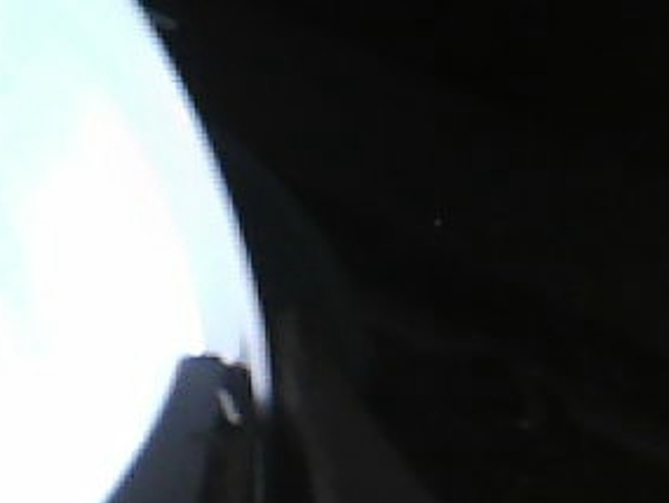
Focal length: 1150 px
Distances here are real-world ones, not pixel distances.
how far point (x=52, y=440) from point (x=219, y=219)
My estimate is 4 cm.

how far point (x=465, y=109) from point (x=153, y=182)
My estimate is 9 cm.

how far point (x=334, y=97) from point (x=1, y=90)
My estimate is 9 cm.

